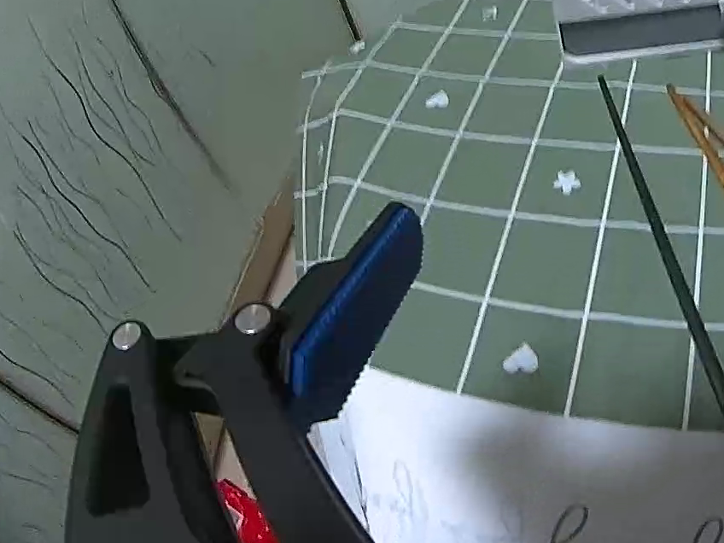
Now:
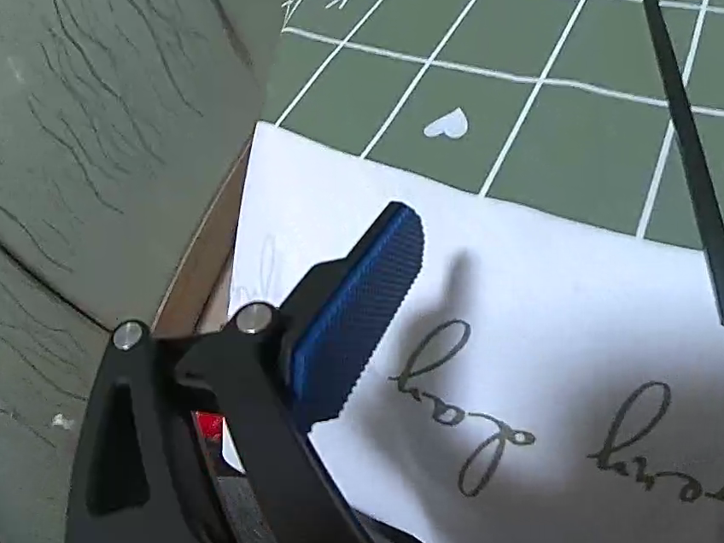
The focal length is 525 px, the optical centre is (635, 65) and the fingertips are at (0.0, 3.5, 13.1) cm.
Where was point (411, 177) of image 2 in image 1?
[505, 406]
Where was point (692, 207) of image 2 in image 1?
[714, 396]
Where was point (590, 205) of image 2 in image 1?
[646, 412]
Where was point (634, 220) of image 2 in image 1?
[679, 419]
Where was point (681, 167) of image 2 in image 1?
[703, 371]
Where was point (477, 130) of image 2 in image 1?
[546, 363]
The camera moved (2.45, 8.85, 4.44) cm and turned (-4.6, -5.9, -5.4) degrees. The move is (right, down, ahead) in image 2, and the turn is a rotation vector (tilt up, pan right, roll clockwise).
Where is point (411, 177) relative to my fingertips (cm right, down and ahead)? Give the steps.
In image 1: (505, 406)
Lens distortion: too large to triangulate
Depth by eye ≈ 15.6 cm
Right of the camera ≈ -7.2 cm
Down from the camera ≈ 3.6 cm
Offset = (right, down, depth) - fingertips = (-7.2, 3.6, 15.6) - (0.0, 3.5, 13.1) = (-7.2, 0.1, 2.5) cm
Is that point where the fingertips would close? no
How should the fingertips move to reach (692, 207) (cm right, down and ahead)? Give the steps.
In image 1: (714, 396)
Lens distortion: too large to triangulate
Depth by eye ≈ 14.7 cm
Right of the camera ≈ 1.7 cm
Down from the camera ≈ 4.1 cm
Offset = (right, down, depth) - fingertips = (1.7, 4.1, 14.7) - (0.0, 3.5, 13.1) = (1.7, 0.6, 1.6) cm
Is that point where the fingertips would close? maybe
